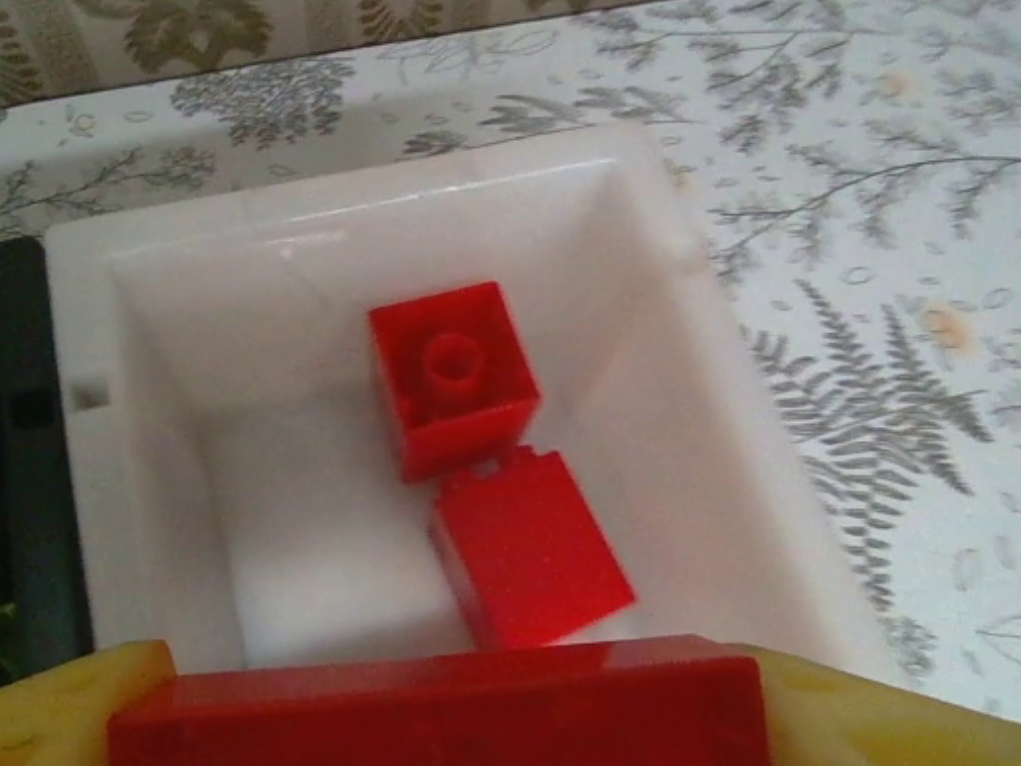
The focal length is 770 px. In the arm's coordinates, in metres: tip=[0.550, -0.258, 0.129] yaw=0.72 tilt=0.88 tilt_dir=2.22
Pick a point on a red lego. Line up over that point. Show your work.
Red lego: pixel (448, 763)
Spot straight below the gripper: (447, 687)
Gap right in the image ≈ -0.002 m
Gap up in the image ≈ -0.009 m
Image right, in the arm's axes = (cos(yaw), sin(yaw)) = (cos(0.72), sin(0.72)) = (0.752, 0.659)
Image up, in the arm's axes = (-sin(yaw), cos(yaw)) = (-0.659, 0.752)
Move = gap right * image right + gap up * image up = -0.002 * (0.752, 0.659) + (-0.009) * (-0.659, 0.752) = (0.004, -0.008) m
Goal = tip + move = (0.550, -0.258) + (0.004, -0.008) = (0.554, -0.266) m
Length of the move = sqrt(0.004^2 + (-0.008)^2) = 0.009 m
Lined up before the move (within 0.02 m)? 0.009 < 0.02, so yes
